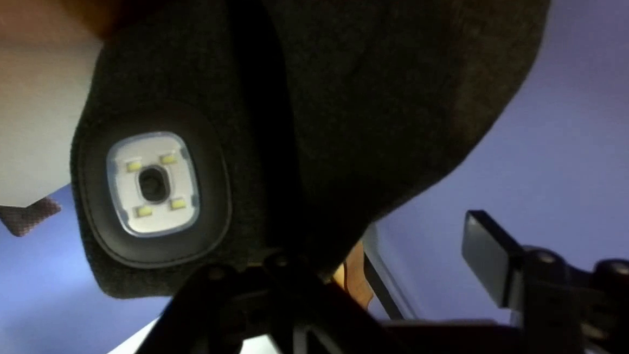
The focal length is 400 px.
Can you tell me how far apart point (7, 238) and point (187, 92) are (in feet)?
16.061

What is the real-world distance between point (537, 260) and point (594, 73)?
0.755 ft

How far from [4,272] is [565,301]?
5051mm

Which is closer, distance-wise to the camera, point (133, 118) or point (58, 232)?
point (133, 118)

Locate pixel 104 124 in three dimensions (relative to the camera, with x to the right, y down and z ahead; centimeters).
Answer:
(-8.4, -2.1, 16.1)

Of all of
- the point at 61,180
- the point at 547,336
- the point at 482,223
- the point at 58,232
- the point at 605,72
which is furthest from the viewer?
the point at 58,232

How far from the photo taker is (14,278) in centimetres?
395.9

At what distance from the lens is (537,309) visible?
0.090 meters

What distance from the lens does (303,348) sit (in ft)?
0.332

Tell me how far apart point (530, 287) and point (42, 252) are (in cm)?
493.4

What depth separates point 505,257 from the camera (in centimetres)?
13.1

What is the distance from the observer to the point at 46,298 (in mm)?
4049

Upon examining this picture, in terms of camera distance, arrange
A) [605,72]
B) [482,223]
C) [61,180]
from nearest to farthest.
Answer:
1. [482,223]
2. [605,72]
3. [61,180]

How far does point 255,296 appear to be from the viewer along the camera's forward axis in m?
0.113

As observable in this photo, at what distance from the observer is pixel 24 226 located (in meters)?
3.691

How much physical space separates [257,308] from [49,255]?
191.66 inches

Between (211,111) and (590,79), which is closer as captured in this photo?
(211,111)

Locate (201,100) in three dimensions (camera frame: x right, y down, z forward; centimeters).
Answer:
(-4.5, -3.0, 16.0)

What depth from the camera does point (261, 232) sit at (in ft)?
0.531

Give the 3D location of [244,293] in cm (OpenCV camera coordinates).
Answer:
(-2.0, 3.3, 11.2)

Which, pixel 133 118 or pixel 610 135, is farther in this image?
pixel 610 135

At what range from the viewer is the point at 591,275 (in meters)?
0.118

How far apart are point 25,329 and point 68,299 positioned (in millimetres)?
446
